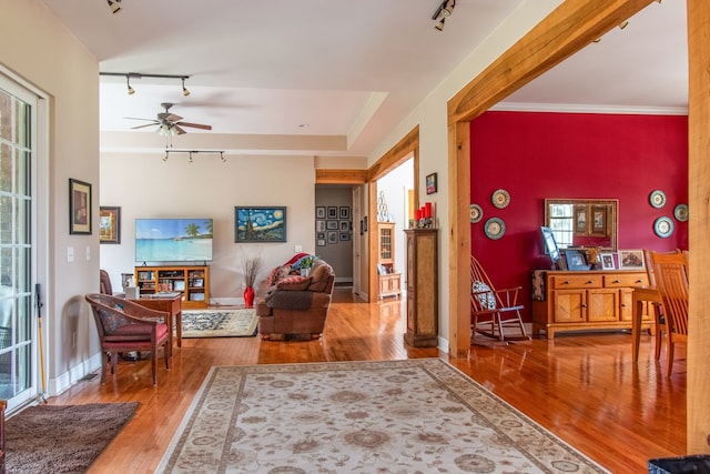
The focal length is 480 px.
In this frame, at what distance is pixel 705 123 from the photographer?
1986mm

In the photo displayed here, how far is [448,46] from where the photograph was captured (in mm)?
4262

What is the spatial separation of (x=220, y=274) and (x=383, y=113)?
15.9ft

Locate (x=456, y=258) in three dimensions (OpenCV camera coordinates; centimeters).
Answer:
(102, 21, 484)

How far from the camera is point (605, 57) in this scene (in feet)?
15.2

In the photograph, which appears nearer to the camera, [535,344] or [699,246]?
[699,246]

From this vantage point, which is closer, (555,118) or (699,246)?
(699,246)

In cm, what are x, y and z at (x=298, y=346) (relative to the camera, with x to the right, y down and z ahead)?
(-63, 124, 547)

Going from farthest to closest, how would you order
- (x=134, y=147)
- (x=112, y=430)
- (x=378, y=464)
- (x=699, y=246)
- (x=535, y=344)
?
1. (x=134, y=147)
2. (x=535, y=344)
3. (x=112, y=430)
4. (x=378, y=464)
5. (x=699, y=246)

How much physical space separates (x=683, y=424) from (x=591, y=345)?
2439mm

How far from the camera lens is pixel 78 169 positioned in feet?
13.7

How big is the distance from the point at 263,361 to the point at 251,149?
203 inches

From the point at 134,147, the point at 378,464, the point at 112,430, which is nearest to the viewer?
the point at 378,464

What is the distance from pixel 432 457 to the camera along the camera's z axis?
8.45 ft

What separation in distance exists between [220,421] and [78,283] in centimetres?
201

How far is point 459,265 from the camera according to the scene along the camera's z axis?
484 cm

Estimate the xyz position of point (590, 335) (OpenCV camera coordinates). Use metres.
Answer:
(2.93, 1.23, 5.99)

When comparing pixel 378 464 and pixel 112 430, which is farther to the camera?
pixel 112 430

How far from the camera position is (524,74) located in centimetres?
357

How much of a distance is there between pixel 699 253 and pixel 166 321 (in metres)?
4.34

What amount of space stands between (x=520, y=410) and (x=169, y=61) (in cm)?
433

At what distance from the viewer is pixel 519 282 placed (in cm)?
620

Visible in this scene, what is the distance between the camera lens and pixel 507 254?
6160 millimetres
